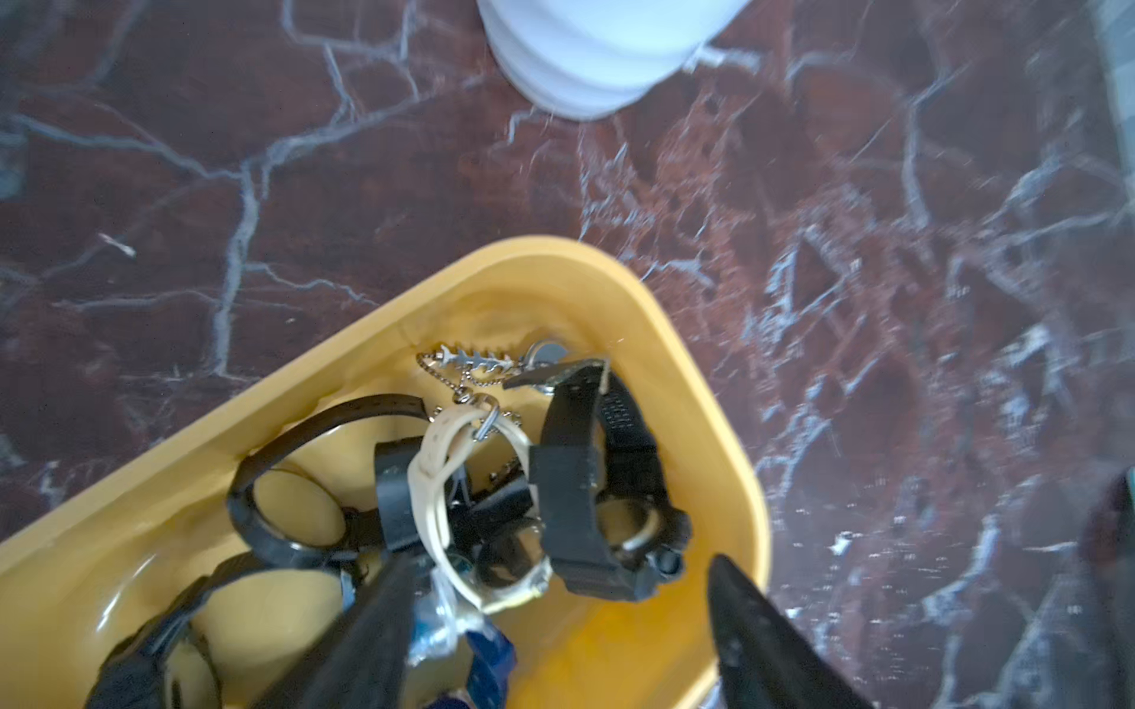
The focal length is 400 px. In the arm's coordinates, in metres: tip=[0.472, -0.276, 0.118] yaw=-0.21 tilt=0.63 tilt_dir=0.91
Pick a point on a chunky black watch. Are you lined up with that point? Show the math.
Chunky black watch: at (632, 513)
Going straight down, the gripper lands at: (512, 499)
Gap right in the picture ≈ 0.050 m
Gap up in the picture ≈ -0.007 m
Picture right, in the arm's axes = (cos(yaw), sin(yaw)) = (cos(-0.21), sin(-0.21)) = (0.978, -0.208)
Picture up, in the arm's axes = (-sin(yaw), cos(yaw)) = (0.208, 0.978)
Move = gap right · picture right + gap up · picture up = 0.050 · (0.978, -0.208) + (-0.007) · (0.208, 0.978) = (0.047, -0.017) m
Goal = tip + move = (0.472, -0.276) + (0.047, -0.017) = (0.519, -0.293) m
Distance to move = √(0.047² + (-0.017)²) = 0.050 m
Lined up (within 0.02 m)? 0.050 ≥ 0.02, so no
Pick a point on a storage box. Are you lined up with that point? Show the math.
Storage box: at (96, 567)
Going straight down, the gripper lands at: (512, 499)
Gap right in the picture ≈ -0.137 m
Gap up in the picture ≈ -0.013 m
Picture right, in the arm's axes = (cos(yaw), sin(yaw)) = (cos(-0.21), sin(-0.21)) = (0.978, -0.208)
Picture up, in the arm's axes = (-sin(yaw), cos(yaw)) = (0.208, 0.978)
Move = gap right · picture right + gap up · picture up = -0.137 · (0.978, -0.208) + (-0.013) · (0.208, 0.978) = (-0.137, 0.016) m
Goal = tip + move = (0.472, -0.276) + (-0.137, 0.016) = (0.335, -0.260) m
Distance to move = √((-0.137)² + 0.016²) = 0.138 m
Lined up (within 0.02 m)? 0.138 ≥ 0.02, so no
